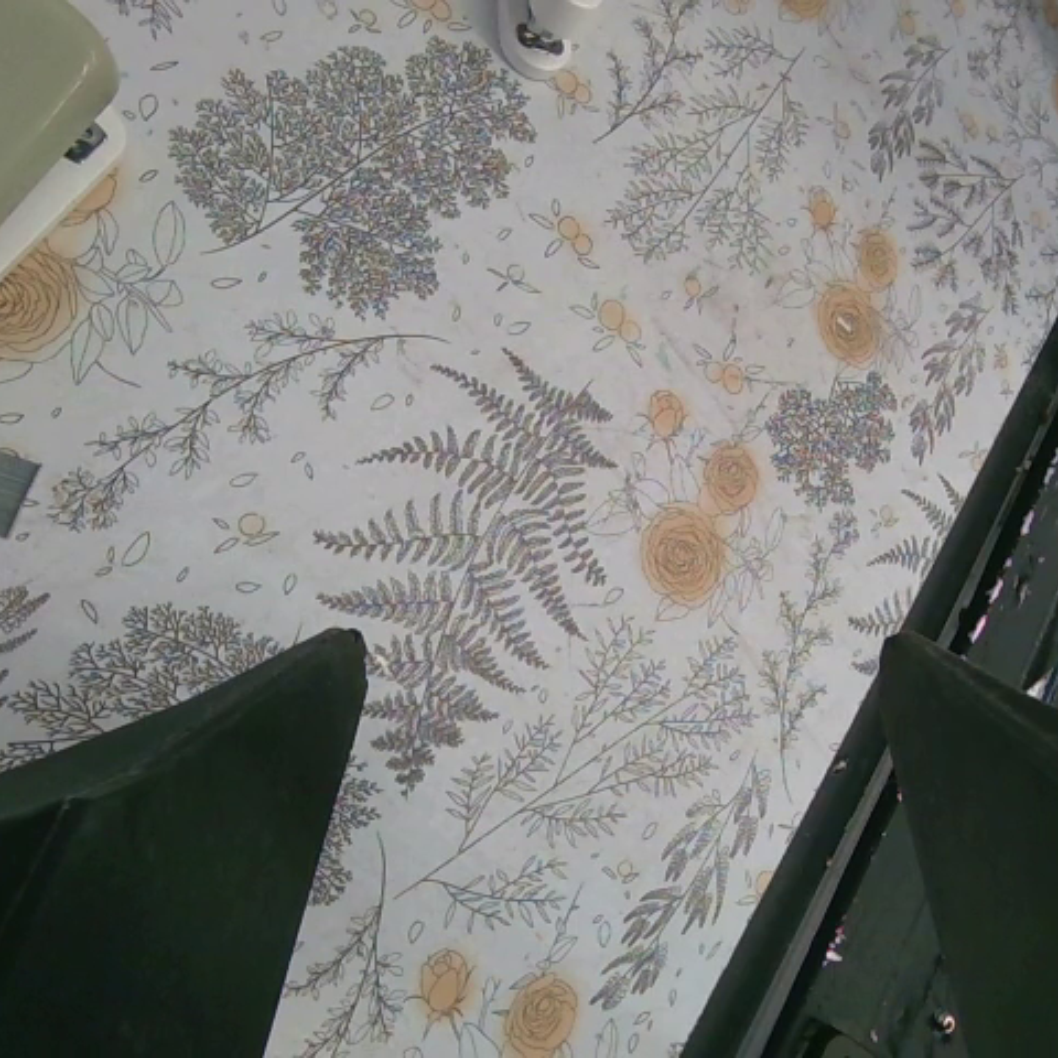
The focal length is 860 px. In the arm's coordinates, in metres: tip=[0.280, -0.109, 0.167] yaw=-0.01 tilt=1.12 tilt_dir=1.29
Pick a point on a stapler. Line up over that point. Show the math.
Stapler: pixel (27, 133)
Spot straight below the gripper: (392, 669)
Gap right in the picture: about -0.107 m
Gap up in the picture: about 0.123 m
Picture right, in the arm's axes = (cos(yaw), sin(yaw)) = (cos(-0.01), sin(-0.01)) = (1.000, -0.010)
Picture up, in the arm's axes = (-sin(yaw), cos(yaw)) = (0.010, 1.000)
Move = gap right * picture right + gap up * picture up = -0.107 * (1.000, -0.010) + 0.123 * (0.010, 1.000) = (-0.106, 0.124) m
Goal = tip + move = (0.280, -0.109) + (-0.106, 0.124) = (0.174, 0.015) m
Length of the move = sqrt((-0.106)^2 + 0.124^2) = 0.163 m
Lined up to begin with (within 0.02 m)? 0.163 >= 0.02, so no
